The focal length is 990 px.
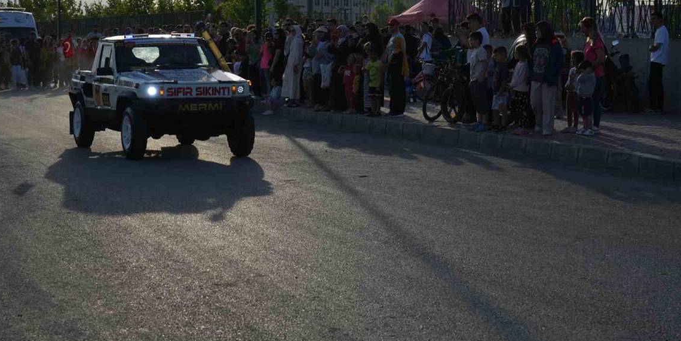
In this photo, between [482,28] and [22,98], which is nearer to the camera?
[482,28]

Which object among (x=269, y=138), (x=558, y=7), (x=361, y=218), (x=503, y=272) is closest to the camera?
(x=503, y=272)

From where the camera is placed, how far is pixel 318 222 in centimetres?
831

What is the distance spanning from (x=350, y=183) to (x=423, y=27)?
1101cm

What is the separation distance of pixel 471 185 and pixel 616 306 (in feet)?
16.9

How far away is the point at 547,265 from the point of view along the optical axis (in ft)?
21.8

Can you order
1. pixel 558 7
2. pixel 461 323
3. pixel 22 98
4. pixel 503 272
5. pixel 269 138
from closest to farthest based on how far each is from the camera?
pixel 461 323
pixel 503 272
pixel 269 138
pixel 558 7
pixel 22 98

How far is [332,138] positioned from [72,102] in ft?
13.8

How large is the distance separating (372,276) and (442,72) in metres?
11.1

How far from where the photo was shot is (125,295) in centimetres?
588

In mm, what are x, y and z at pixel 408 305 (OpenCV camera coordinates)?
(389, 767, 5606)

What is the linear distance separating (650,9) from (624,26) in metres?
0.82

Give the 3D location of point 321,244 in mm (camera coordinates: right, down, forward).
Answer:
(-140, 554, 7332)

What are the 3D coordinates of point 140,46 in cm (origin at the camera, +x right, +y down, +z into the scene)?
(-283, -174, 1394)

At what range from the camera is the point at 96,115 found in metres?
14.3

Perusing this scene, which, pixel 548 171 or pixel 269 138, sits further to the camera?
pixel 269 138

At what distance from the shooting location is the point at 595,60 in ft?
47.1

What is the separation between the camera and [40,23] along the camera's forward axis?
68195mm

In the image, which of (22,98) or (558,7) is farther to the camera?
(22,98)

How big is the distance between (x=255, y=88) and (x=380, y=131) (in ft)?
25.0

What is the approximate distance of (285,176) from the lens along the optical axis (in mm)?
11418

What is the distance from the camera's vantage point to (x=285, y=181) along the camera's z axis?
1094 cm

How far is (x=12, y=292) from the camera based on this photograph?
599cm
